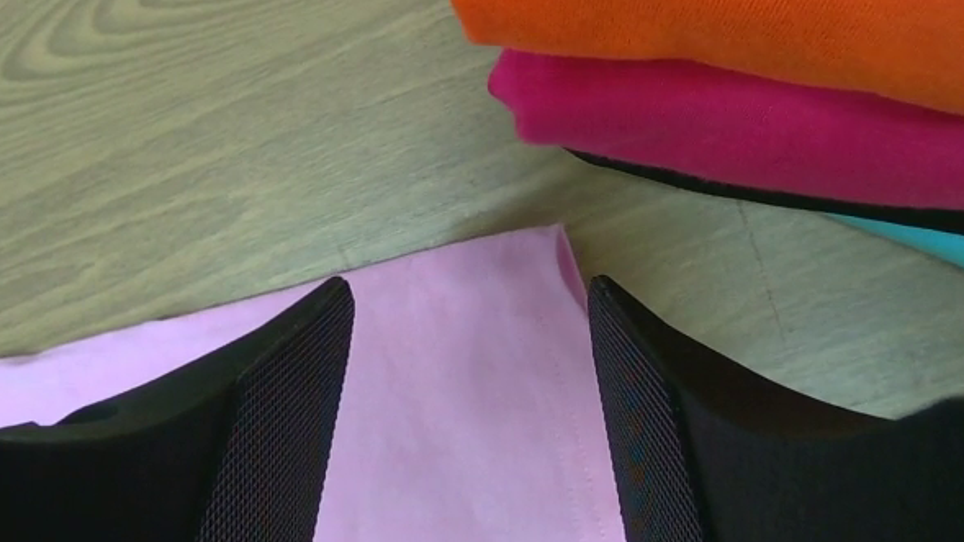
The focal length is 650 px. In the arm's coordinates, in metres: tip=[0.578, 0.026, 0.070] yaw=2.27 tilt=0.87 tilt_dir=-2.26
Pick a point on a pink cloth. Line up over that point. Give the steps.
Pink cloth: at (472, 485)
Spot straight below the gripper: (504, 268)
Offset right in the picture ≈ -0.012 m
Offset up in the picture ≈ -0.068 m
Picture right, in the arm's axes = (cos(yaw), sin(yaw)) = (cos(2.27), sin(2.27)) = (-0.644, 0.765)
Picture up, in the arm's axes = (-sin(yaw), cos(yaw)) = (-0.765, -0.644)
Move = offset right × picture right + offset up × picture up = -0.012 × (-0.644, 0.765) + (-0.068) × (-0.765, -0.644) = (0.060, 0.035) m
Target = tip + move = (0.578, 0.026) + (0.060, 0.035) = (0.638, 0.061) m
Distance to move = √(0.060² + 0.035²) = 0.069 m
Lined up to begin with (within 0.02 m)? 0.069 ≥ 0.02, so no
